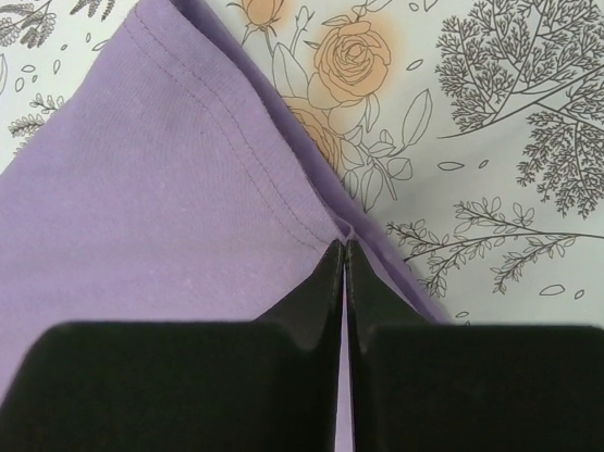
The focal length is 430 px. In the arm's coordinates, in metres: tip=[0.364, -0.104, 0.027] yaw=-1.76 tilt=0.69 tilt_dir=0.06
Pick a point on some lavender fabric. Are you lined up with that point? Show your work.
Lavender fabric: at (172, 196)
Going straight down, the gripper lands at: (352, 239)
Offset right in the image ~ -0.076 m
Offset up in the image ~ 0.014 m
Image right, in the arm's axes = (cos(yaw), sin(yaw)) = (cos(-1.76), sin(-1.76)) = (-0.188, -0.982)
Image up, in the arm's axes = (-sin(yaw), cos(yaw)) = (0.982, -0.188)
Move = offset right * image right + offset up * image up = -0.076 * (-0.188, -0.982) + 0.014 * (0.982, -0.188) = (0.028, 0.072) m
Target = tip + move = (0.364, -0.104) + (0.028, 0.072) = (0.392, -0.032) m
Distance to move = sqrt(0.028**2 + 0.072**2) = 0.077 m
Lined up (within 0.02 m)? 0.077 >= 0.02, so no
